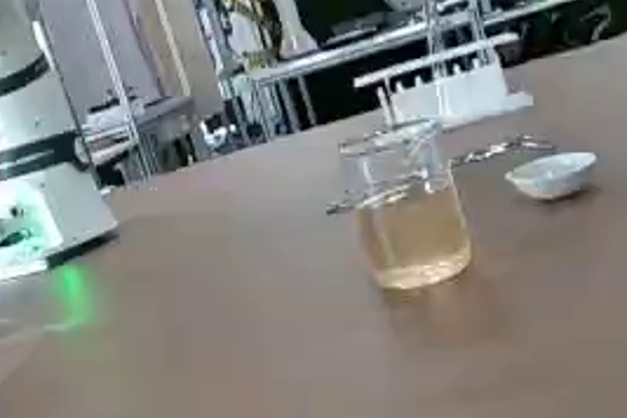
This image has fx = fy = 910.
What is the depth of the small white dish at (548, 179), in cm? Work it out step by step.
Actual size: about 6.0 cm
Edge pixels: (516, 187), (596, 167)
Apparent size = sqrt((596 - 516)^2 + (187 - 167)^2) = 82 px
Depth = focal length * actual size / apparent size = 910 * 6.0 / 82 = 66.6 cm
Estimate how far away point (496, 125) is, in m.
1.133
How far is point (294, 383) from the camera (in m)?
0.504
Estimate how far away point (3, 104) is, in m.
1.126
